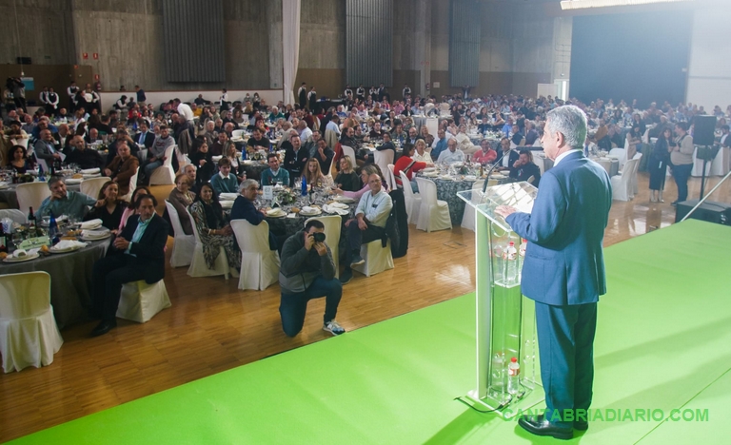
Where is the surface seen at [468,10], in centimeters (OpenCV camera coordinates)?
(463, -949, 2647)

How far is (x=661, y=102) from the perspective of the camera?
74.9ft

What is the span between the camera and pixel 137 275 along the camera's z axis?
5.01 meters

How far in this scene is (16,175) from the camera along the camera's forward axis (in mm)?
7461

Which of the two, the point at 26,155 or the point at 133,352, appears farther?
the point at 26,155

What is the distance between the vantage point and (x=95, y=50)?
17.2 metres

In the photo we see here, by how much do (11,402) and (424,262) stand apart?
4.18 metres

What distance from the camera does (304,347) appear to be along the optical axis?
3.80 m

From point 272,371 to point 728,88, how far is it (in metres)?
21.2

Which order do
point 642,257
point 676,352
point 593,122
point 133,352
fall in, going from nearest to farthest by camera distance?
point 676,352 < point 133,352 < point 642,257 < point 593,122

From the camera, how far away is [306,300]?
4.73 metres

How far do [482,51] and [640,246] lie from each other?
24.0 m

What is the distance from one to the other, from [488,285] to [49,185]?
16.2 feet

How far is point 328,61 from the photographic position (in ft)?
74.5

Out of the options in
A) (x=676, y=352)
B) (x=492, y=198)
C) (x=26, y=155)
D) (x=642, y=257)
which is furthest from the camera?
(x=26, y=155)

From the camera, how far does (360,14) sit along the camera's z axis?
2273cm

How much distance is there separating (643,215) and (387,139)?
4.37 meters

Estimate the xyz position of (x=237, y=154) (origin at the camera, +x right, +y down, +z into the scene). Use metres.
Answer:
(-2.01, -1.07, 9.28)

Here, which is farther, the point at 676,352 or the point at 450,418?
the point at 676,352

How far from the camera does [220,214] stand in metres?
6.25

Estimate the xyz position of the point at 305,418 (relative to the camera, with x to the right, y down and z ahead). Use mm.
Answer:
(-301, 980, 2943)

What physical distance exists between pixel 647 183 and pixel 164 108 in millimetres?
12690
